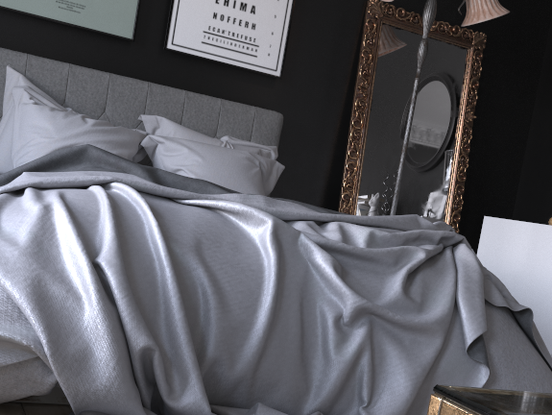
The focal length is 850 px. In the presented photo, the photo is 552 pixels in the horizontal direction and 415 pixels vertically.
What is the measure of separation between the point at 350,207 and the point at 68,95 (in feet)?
6.43

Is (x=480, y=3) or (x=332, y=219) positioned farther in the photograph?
(x=480, y=3)

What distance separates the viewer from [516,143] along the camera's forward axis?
255 inches

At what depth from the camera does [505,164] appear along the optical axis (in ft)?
21.1

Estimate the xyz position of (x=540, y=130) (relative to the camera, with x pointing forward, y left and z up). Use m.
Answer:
(6.39, -2.00, 0.59)

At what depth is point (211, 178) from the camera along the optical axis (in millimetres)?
4750

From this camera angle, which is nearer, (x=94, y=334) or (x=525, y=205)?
(x=94, y=334)

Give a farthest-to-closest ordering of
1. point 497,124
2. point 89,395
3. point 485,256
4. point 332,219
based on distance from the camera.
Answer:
point 497,124, point 485,256, point 332,219, point 89,395

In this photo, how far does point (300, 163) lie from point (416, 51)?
1163 millimetres

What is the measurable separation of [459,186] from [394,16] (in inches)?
50.3

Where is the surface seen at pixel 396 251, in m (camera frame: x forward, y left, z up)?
(3.04, -0.44, -0.16)

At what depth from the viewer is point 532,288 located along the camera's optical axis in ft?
17.0

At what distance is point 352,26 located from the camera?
5.88 metres

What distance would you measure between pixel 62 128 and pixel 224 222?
192 centimetres

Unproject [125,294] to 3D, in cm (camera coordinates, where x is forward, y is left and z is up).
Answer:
(243, 42, -25)

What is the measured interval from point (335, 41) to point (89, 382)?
3.97 metres

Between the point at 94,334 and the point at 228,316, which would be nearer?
the point at 94,334

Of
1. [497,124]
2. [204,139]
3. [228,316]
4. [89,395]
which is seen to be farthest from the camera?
[497,124]

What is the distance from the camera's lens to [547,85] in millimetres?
6399

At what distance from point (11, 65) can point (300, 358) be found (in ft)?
9.73

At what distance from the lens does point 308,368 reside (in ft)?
9.07

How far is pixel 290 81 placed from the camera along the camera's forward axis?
18.8ft

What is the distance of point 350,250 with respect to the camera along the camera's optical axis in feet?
9.71
